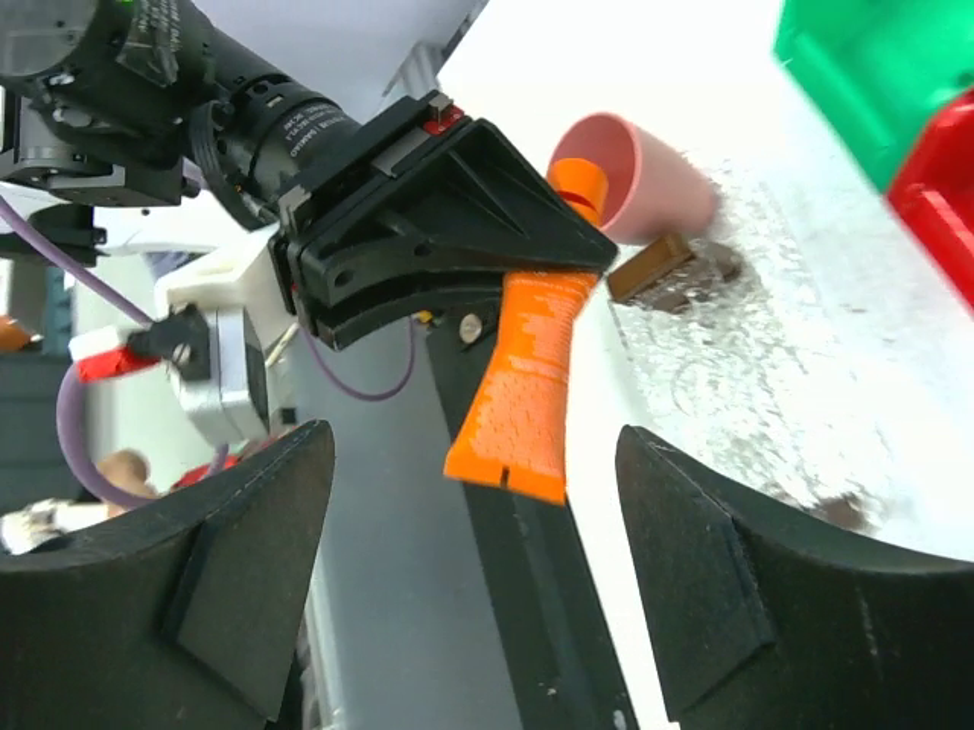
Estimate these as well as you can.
can u tell if the orange tapered plastic toothpaste tube is left or right of gripper Right.
Fingertips to the red plastic bin at pixel (932, 193): how far? 28.4 cm.
Which way is the green plastic bin at pixel (877, 64) from the fingertips, left or right, and how far? 23.3 cm right.
What is the forward (approach-axis) distance from the jaw tips to the green plastic bin at pixel (877, 64)? 27.5 cm.
